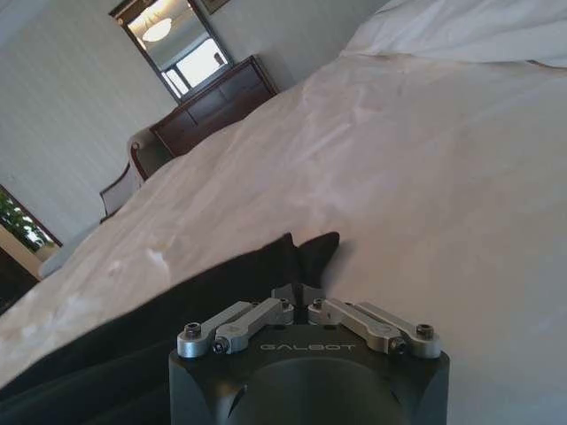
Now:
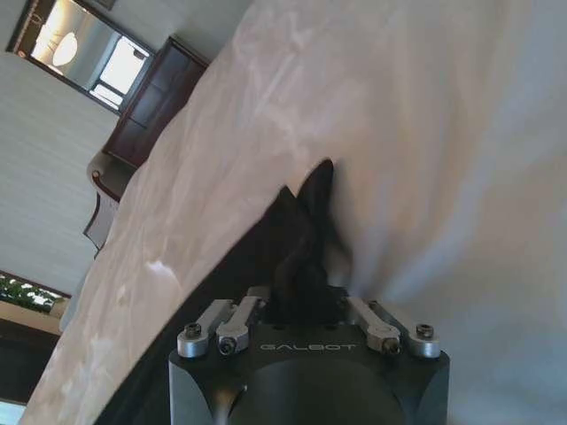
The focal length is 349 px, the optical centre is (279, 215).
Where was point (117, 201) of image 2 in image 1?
[143, 179]
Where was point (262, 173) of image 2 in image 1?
[280, 217]
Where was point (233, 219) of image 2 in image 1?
[239, 245]
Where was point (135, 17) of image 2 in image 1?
[230, 28]
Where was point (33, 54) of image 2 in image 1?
[129, 24]
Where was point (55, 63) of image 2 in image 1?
[144, 38]
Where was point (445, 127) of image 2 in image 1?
[439, 249]
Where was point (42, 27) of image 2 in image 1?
[148, 6]
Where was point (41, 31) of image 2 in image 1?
[145, 9]
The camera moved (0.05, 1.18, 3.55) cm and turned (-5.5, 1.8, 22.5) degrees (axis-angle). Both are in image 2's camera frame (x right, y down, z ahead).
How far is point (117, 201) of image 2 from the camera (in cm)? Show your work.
In image 1: (143, 179)
Lens distortion: small
With the camera's turn undone = (143, 179) rotated by (5.5, -1.8, -22.5) degrees = (119, 203)
Parallax in x = 119 - 117 = 2 px, too small to triangulate
Depth by eye: about 296.7 cm
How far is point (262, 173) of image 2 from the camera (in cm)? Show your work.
In image 1: (280, 217)
Lens distortion: small
With the camera's turn undone = (280, 217) rotated by (5.5, -1.8, -22.5) degrees = (263, 186)
Parallax in y = 186 - 173 = 13 px
Pixels from centre = 186 - 215 = -29 px
Depth = (focal length * move down - pixels from centre * move ahead) / parallax = (349 * 1.18 - (-29) * 3.55) / 13 = (411.82 - (-102.95)) / 13 = 514.77 / 13 = 39.6 cm
